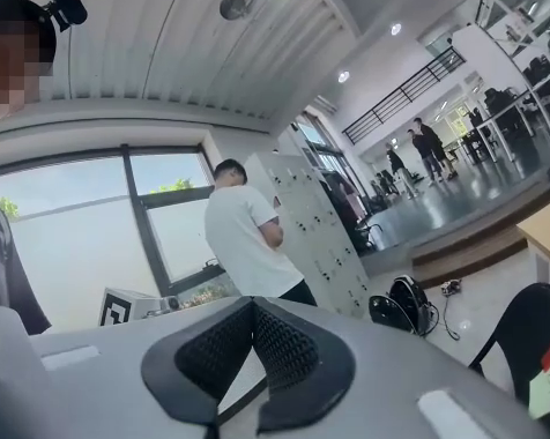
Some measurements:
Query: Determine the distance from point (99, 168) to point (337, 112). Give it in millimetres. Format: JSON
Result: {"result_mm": 7805}
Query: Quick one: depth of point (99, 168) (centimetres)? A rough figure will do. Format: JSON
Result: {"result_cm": 113}
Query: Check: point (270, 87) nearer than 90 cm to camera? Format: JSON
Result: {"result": false}
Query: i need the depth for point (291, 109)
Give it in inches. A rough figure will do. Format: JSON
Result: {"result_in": 92}
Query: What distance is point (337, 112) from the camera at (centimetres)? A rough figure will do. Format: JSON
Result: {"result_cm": 635}
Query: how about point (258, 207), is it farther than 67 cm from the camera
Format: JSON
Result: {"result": true}
